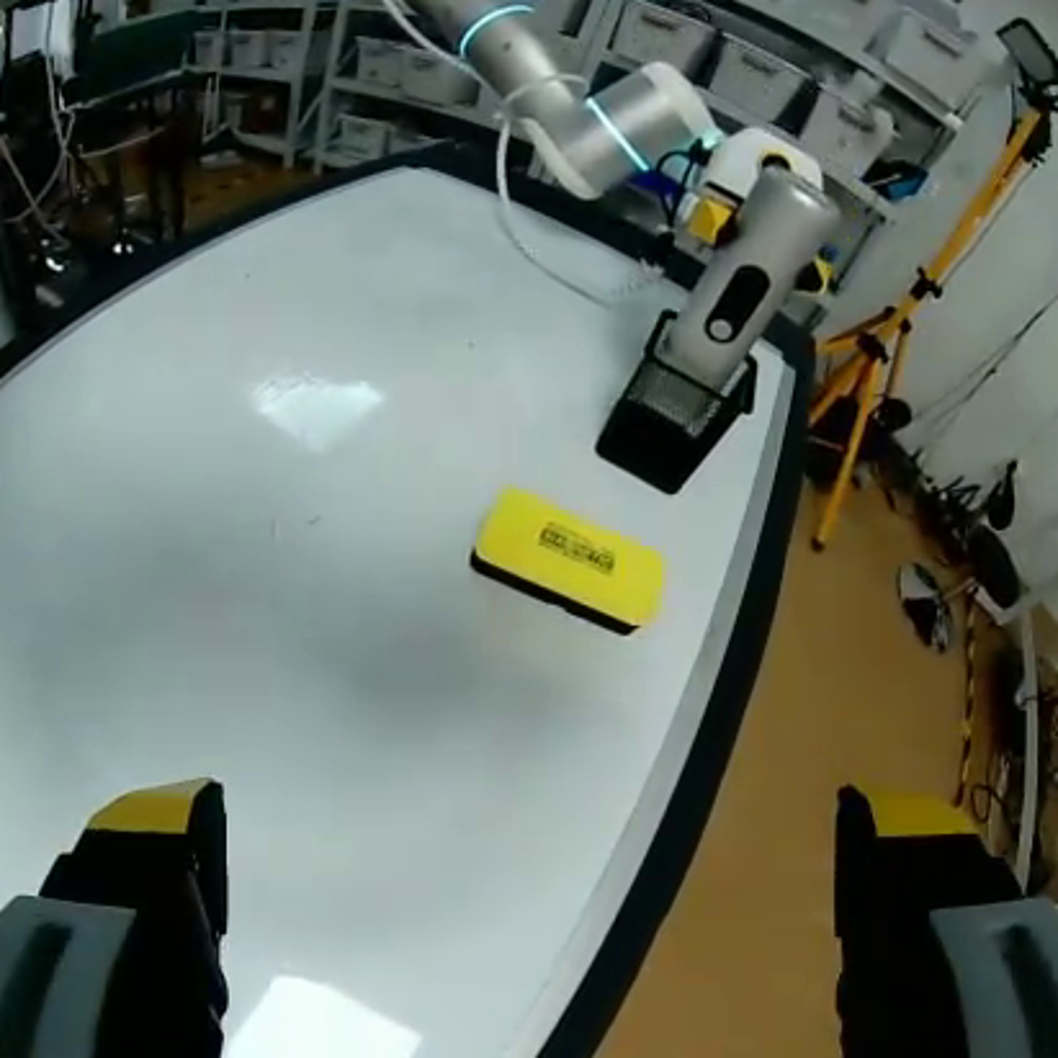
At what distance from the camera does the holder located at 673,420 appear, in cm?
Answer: 34.9 cm
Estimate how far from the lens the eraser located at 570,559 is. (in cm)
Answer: 30.6 cm
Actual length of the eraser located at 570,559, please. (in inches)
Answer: 4.5 in
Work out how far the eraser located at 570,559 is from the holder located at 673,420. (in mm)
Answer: 126 mm
